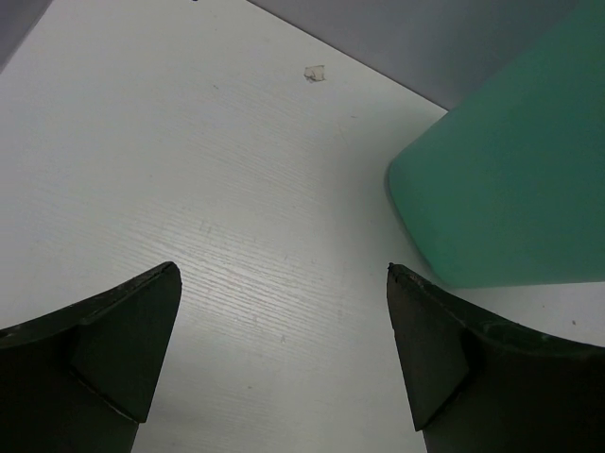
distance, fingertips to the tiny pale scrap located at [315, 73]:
0.354m.
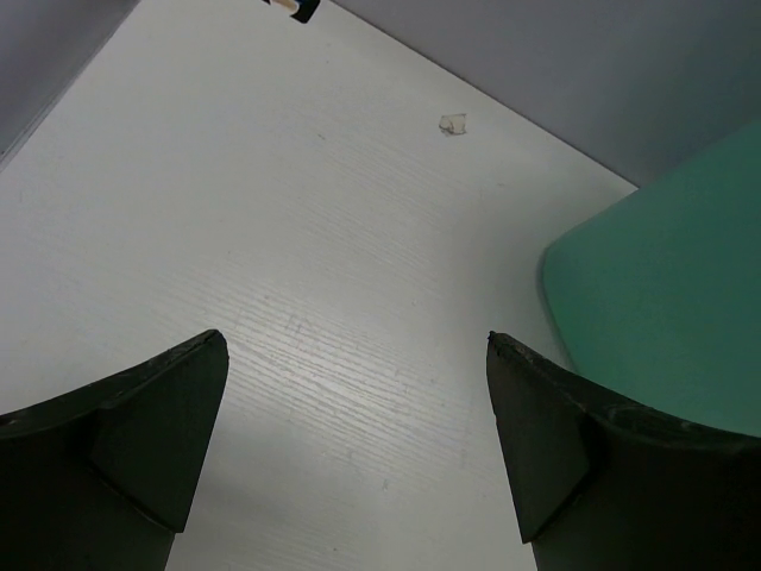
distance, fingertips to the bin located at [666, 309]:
0.230m.
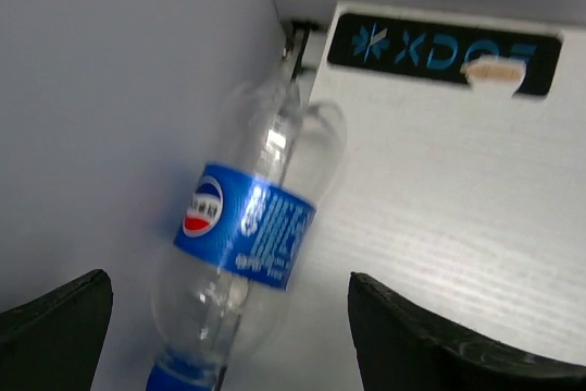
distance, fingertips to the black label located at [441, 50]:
0.168m.
